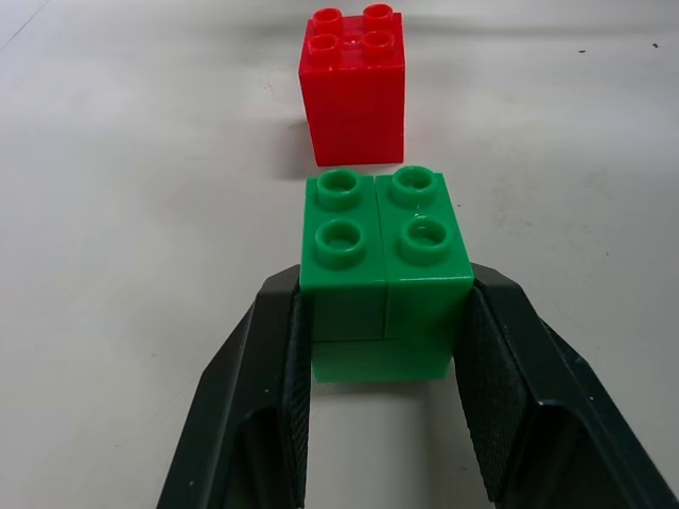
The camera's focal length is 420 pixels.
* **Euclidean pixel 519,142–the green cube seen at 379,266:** 89 mm
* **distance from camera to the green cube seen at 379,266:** 77 mm
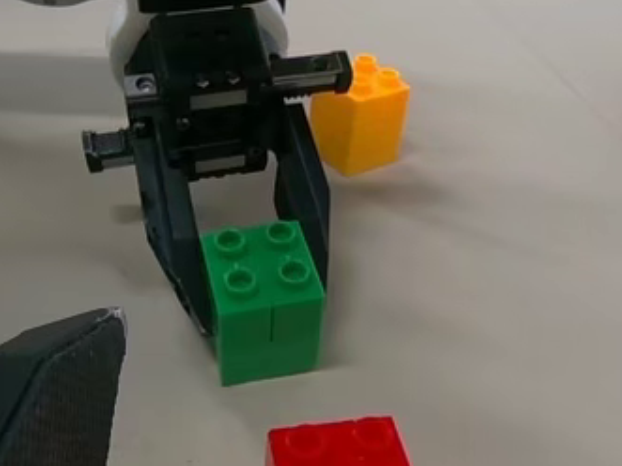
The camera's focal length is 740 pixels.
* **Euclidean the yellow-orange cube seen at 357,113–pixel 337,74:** 53 mm
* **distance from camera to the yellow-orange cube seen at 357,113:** 318 mm
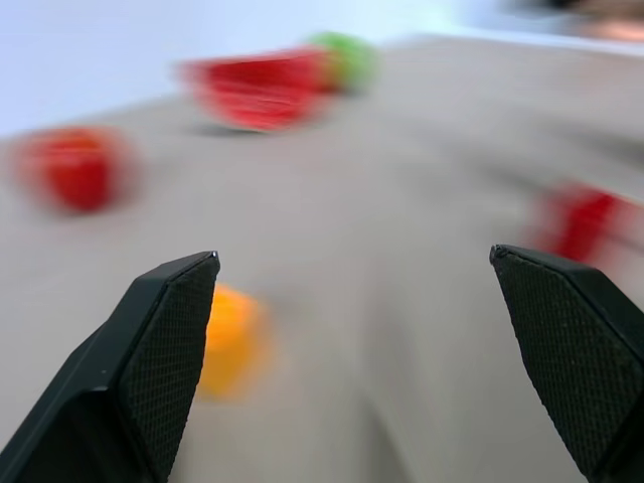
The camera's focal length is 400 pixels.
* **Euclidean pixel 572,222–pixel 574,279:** 145 mm
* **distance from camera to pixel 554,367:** 76 mm
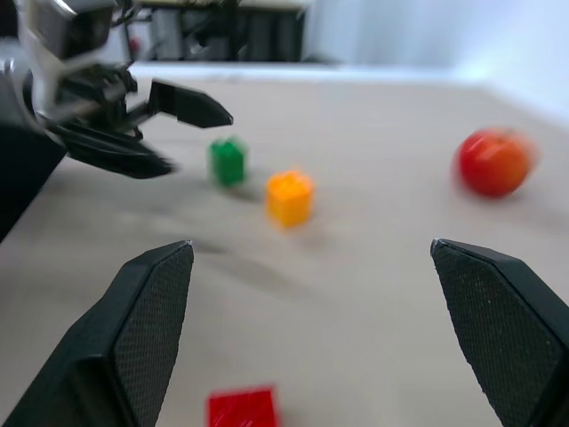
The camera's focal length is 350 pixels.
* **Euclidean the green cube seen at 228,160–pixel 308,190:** 95 mm
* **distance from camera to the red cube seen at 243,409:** 149 mm
